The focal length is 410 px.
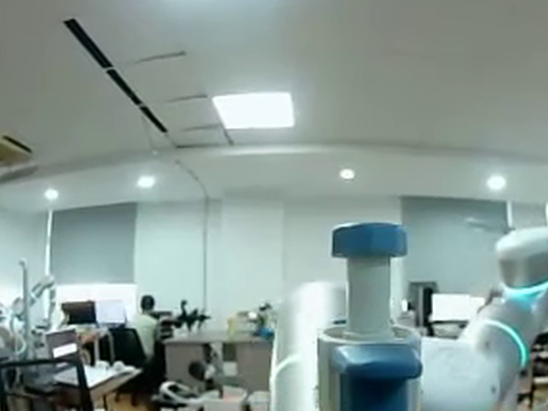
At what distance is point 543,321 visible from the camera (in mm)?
506

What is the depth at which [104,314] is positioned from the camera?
211.30 inches

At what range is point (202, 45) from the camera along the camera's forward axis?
2394mm

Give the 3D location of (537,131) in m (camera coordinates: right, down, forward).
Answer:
(2.333, -0.814, 3.176)

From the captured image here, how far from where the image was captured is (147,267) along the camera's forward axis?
5.491m

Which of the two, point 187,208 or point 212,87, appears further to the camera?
point 187,208

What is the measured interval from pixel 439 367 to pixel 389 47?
94.90 inches

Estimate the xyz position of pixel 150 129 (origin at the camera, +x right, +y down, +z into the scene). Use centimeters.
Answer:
(-113.1, -72.4, 358.9)

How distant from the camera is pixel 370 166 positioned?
4.324 metres

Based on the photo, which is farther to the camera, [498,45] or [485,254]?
[485,254]

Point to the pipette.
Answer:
(368,400)

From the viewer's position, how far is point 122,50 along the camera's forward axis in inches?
92.04

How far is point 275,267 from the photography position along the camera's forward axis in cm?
524.2

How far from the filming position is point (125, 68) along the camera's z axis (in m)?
2.547

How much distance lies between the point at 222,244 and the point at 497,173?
3572 millimetres

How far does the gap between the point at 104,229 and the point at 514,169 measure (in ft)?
17.882

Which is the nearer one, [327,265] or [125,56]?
[125,56]

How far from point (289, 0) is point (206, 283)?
4053 mm
